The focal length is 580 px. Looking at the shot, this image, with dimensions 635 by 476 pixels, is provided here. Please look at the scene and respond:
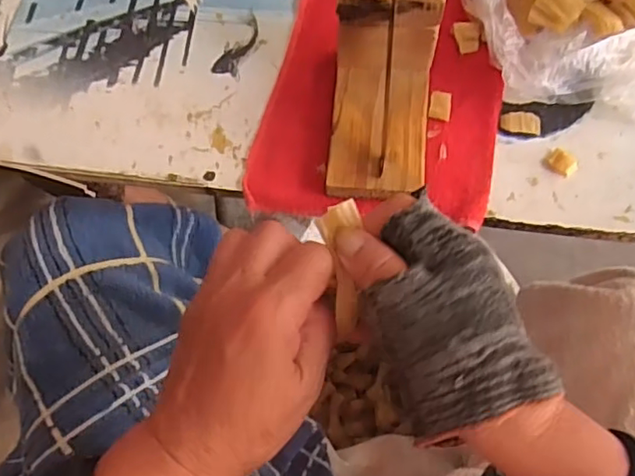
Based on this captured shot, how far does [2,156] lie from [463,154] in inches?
12.20

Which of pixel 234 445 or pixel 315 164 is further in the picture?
pixel 315 164

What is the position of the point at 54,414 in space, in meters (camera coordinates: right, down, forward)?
(-0.174, 0.117, 0.379)

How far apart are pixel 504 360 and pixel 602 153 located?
0.662 ft

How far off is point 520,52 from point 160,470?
315mm

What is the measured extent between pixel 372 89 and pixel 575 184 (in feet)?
0.467

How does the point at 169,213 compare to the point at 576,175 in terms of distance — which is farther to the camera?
the point at 169,213

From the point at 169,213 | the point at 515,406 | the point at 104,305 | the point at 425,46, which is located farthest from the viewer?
the point at 169,213

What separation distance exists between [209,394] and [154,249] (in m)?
0.220

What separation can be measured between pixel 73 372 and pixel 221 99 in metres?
0.211

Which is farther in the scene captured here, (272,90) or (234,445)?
(272,90)

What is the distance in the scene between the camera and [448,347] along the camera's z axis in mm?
237

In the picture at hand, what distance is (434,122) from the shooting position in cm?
38.6

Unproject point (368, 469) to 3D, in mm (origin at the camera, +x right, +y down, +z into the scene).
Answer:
(42, 194, 476)

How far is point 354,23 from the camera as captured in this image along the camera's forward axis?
35.0 cm

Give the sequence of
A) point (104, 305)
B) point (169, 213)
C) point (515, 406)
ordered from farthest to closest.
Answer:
1. point (169, 213)
2. point (104, 305)
3. point (515, 406)

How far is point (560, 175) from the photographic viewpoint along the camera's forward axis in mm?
371

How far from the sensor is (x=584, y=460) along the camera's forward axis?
0.237m

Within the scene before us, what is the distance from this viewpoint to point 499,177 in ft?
1.228

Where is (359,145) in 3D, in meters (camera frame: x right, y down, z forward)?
(0.026, -0.058, 0.368)

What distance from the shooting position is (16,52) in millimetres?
434

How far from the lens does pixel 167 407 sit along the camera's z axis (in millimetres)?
266

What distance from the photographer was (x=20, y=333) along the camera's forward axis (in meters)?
0.397
